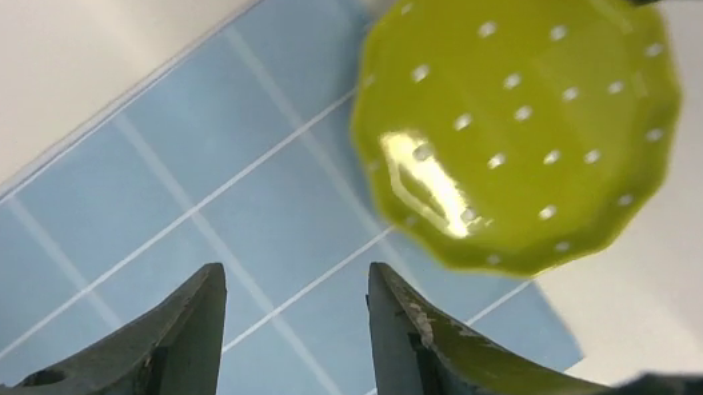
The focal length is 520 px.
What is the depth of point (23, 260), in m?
0.313
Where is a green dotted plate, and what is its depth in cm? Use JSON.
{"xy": [515, 119], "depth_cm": 31.0}
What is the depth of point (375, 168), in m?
0.310
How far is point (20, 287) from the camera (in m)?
0.315
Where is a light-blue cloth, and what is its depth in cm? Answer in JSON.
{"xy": [224, 163], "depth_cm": 31.3}
